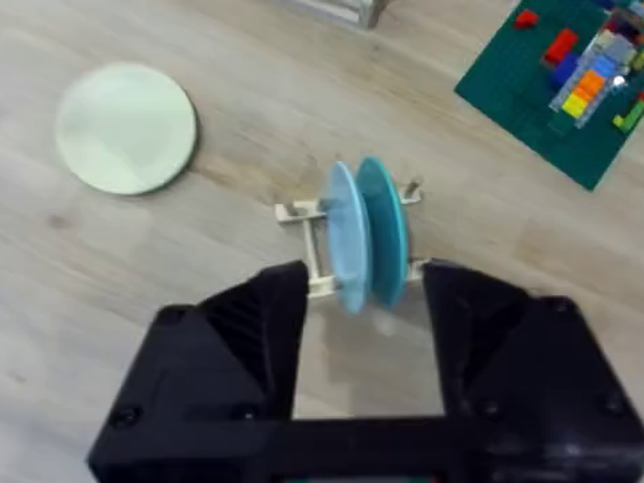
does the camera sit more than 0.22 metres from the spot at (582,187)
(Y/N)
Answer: Y
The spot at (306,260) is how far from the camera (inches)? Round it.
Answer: 17 inches
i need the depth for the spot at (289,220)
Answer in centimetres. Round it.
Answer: 42 centimetres
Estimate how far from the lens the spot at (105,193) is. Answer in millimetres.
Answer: 437 millimetres
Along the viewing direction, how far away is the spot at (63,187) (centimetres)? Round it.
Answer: 44 centimetres
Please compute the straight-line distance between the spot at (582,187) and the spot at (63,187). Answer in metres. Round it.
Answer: 0.46 metres
